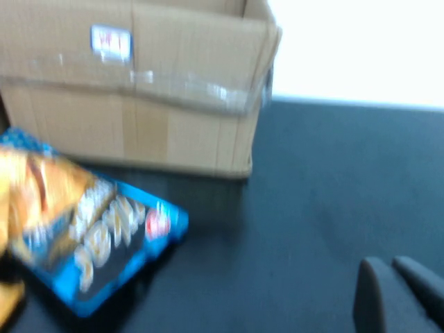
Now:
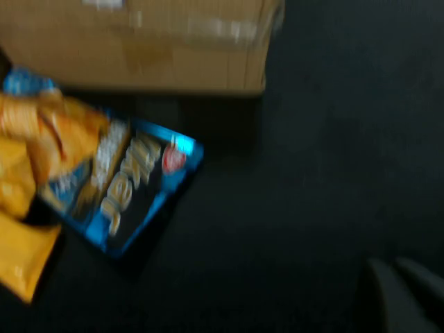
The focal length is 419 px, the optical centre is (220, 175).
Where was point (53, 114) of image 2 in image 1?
[42, 163]
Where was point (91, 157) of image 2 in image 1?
[73, 208]
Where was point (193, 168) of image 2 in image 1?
[176, 236]
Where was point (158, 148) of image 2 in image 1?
[142, 209]
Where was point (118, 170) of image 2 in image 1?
[100, 219]
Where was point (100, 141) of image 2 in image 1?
[85, 191]
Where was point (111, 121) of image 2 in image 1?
[99, 178]
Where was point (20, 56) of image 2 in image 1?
[20, 117]
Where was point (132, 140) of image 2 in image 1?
[118, 196]
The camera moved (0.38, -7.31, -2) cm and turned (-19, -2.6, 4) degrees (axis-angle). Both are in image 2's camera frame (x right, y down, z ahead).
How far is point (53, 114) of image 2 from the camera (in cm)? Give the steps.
Match in image 1: (42, 163)
Lens distortion: small
Without the rotation = (42, 163) rotated by (19, 2.6, -4) degrees = (49, 32)
Disparity in y = 32 - 114 = -82 px
Pixels from centre = 32 - 175 = -143 px
Depth = (focal length * move down - pixels from centre * move ahead) / disparity = (419 * (-7.31) - (-143) * (-2)) / (-82) = (-3062.89 - 286) / (-82) = -3348.89 / (-82) = 40.8 cm
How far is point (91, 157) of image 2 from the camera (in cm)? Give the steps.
Match in image 1: (73, 208)
Lens distortion: small
Without the rotation = (73, 208) rotated by (19, 2.6, -4) degrees = (88, 77)
Disparity in y = 77 - 157 = -80 px
Pixels from centre = 77 - 175 = -98 px
Depth = (focal length * move down - pixels from centre * move ahead) / disparity = (419 * (-7.31) - (-98) * (-2)) / (-80) = (-3062.89 - 196) / (-80) = -3258.89 / (-80) = 40.7 cm
